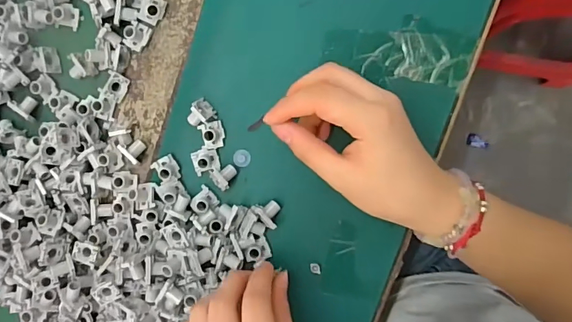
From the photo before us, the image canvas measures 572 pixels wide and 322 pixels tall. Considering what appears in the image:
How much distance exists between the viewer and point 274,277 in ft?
1.043

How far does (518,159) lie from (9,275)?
109.2 centimetres

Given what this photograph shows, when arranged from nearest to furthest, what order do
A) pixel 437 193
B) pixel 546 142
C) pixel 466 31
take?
pixel 437 193 → pixel 466 31 → pixel 546 142

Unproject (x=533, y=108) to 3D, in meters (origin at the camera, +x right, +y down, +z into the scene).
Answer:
(0.562, -0.119, 1.061)

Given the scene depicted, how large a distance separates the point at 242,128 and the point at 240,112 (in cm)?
1.3

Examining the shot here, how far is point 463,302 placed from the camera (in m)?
0.461

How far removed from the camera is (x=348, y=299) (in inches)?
13.83

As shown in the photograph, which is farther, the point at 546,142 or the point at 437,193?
the point at 546,142

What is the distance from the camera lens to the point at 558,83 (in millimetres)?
1009

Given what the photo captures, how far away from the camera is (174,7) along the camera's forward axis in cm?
33.0

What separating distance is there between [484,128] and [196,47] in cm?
92.7

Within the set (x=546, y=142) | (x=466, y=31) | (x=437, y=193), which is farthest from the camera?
(x=546, y=142)

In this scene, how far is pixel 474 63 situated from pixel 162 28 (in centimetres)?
23.4

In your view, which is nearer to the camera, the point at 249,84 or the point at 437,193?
the point at 437,193

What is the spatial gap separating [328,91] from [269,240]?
135 mm

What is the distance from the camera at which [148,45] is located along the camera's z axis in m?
0.332

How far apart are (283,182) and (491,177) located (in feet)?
2.990

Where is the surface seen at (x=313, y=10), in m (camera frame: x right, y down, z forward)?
(0.019, -0.113, 0.329)

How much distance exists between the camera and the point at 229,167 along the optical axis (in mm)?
333

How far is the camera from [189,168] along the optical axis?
1.109 ft

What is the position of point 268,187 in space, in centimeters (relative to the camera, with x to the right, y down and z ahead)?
(-1.5, 2.1, 34.3)

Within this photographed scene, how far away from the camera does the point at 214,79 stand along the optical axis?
1.099 ft
